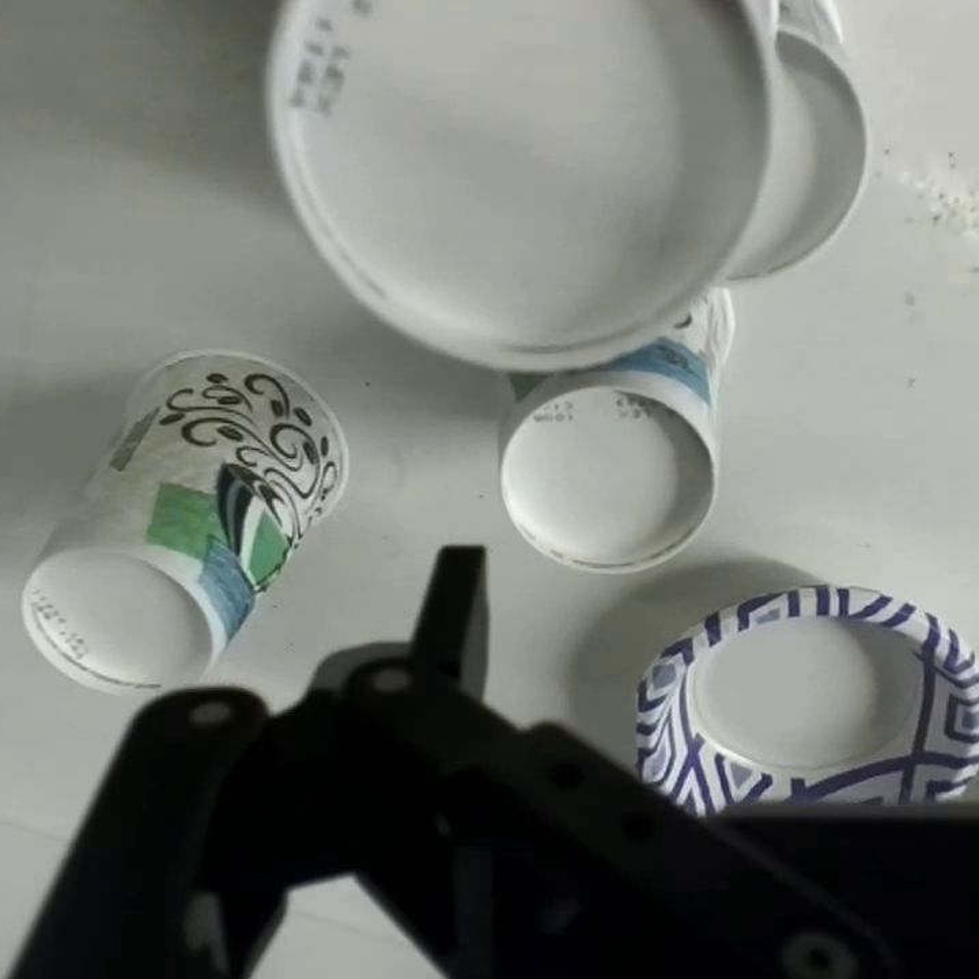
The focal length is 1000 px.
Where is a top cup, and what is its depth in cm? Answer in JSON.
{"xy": [522, 140], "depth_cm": 12.4}
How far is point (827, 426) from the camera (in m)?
0.385
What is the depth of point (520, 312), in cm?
13.5
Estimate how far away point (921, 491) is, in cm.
39.8
